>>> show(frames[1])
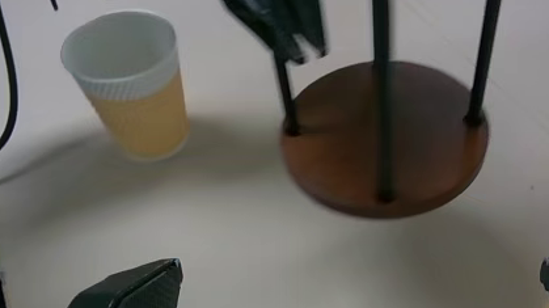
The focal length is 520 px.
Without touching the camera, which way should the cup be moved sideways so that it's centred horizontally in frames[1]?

right

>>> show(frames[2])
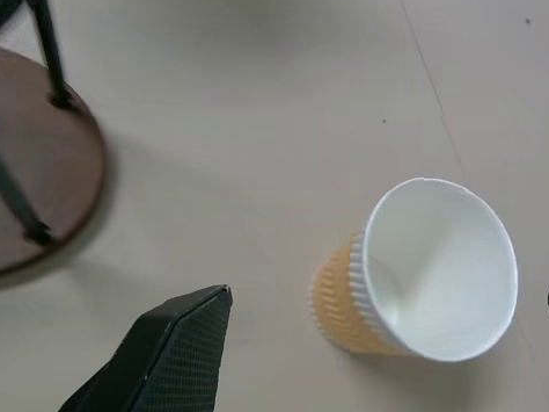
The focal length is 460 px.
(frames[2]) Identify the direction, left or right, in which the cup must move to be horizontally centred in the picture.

left

